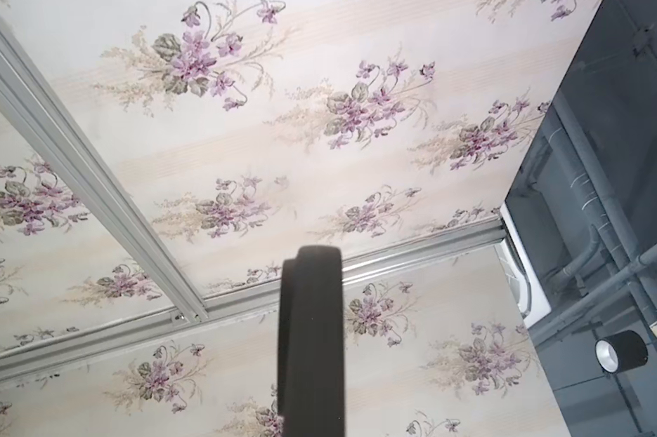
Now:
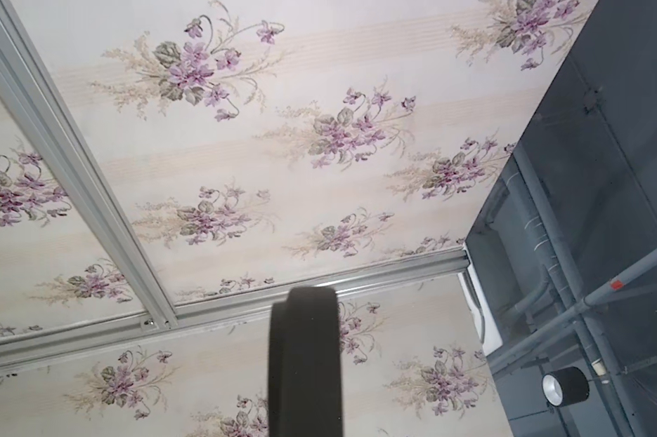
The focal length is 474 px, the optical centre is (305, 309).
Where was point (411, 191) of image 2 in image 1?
[438, 163]
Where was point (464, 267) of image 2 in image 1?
[503, 236]
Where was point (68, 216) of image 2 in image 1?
[88, 220]
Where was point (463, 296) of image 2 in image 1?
[504, 265]
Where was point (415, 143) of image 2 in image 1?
[438, 112]
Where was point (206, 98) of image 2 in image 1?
[212, 88]
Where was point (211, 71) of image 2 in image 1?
[214, 60]
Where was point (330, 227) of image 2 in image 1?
[354, 208]
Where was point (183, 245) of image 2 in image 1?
[206, 238]
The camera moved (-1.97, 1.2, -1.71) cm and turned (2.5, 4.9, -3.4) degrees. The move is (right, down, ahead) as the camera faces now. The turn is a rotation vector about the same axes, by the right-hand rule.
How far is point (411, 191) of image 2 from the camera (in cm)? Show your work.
Match in image 1: (438, 163)
Lens distortion: small, but non-square pixels can throw off triangulation
Depth by eye ≈ 71.7 cm
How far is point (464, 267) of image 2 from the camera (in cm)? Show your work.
Match in image 1: (503, 236)
Lens distortion: small
Corrected for the turn = (503, 236) rotated by (-2.5, -4.9, 3.4) degrees = (459, 269)
Disparity in x = 459 − 464 = -5 px, too small to triangulate
Depth by eye ≈ 90.8 cm
